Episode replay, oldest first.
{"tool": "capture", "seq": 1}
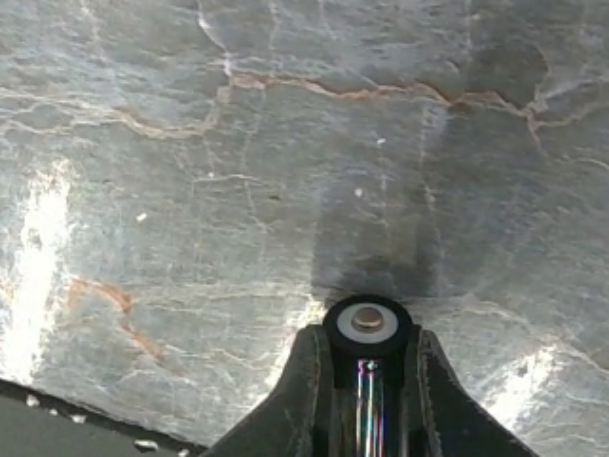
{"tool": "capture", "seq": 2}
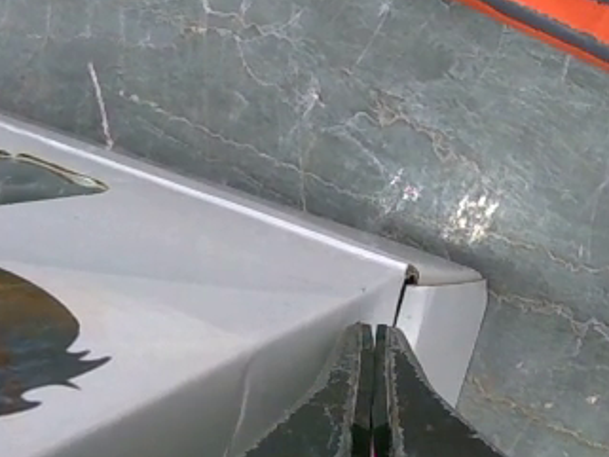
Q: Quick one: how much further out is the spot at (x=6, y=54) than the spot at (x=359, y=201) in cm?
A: 8.5
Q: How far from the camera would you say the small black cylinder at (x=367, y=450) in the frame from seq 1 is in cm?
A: 13.9
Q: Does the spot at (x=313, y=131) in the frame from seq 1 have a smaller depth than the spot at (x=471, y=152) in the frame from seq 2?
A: yes
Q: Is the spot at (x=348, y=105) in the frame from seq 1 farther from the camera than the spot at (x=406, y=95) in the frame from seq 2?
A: no
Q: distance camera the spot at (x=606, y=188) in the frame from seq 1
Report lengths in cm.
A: 13.1
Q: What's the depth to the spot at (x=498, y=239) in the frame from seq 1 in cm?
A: 14.1
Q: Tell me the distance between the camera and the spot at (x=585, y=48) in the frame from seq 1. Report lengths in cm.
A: 11.7
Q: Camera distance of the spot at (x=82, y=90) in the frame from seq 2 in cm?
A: 30.6
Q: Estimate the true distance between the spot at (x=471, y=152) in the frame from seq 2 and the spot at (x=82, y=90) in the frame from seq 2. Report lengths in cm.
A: 16.3
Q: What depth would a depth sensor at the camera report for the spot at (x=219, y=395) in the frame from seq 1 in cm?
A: 17.8
